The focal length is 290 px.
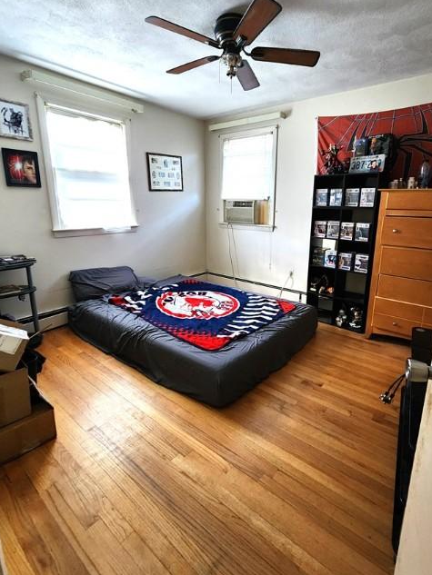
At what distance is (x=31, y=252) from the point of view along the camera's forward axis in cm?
306

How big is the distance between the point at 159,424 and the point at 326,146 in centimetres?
327

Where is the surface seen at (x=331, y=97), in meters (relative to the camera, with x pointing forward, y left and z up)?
(3.13, -1.32, 2.17)

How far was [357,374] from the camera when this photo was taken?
2370 mm

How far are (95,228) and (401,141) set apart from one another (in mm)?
3434

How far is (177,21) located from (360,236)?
2.45m

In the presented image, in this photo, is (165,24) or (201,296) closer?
(165,24)

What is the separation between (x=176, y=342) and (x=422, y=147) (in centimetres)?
295

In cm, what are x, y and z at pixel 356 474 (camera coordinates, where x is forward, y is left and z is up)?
(153, -74, -97)

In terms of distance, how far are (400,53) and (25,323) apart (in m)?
4.21

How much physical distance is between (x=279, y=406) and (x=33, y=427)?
1.49m

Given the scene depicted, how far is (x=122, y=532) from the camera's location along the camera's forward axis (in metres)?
1.32

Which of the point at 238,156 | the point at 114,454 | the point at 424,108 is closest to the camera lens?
the point at 114,454

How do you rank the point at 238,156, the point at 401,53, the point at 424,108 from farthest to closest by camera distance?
the point at 238,156
the point at 424,108
the point at 401,53

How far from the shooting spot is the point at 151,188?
3.90 metres

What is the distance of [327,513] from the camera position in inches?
53.4

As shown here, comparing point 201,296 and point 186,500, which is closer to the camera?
point 186,500

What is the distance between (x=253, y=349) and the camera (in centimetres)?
220

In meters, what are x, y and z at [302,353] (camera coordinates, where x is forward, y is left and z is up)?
(2.72, -0.82, -0.61)

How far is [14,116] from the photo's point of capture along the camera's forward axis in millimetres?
2733

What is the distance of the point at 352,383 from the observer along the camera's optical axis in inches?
88.8

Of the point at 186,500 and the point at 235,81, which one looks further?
the point at 235,81

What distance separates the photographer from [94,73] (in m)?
2.83
